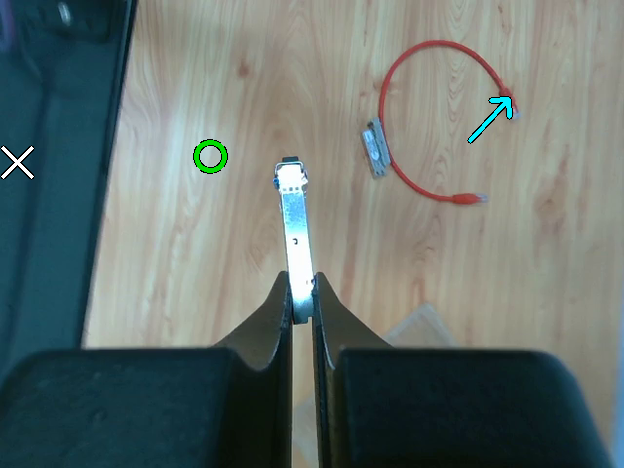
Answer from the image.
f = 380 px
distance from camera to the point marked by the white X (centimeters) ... 35.2
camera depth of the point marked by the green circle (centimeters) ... 40.2
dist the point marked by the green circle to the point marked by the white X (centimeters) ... 17.8
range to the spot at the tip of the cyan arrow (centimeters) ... 49.4
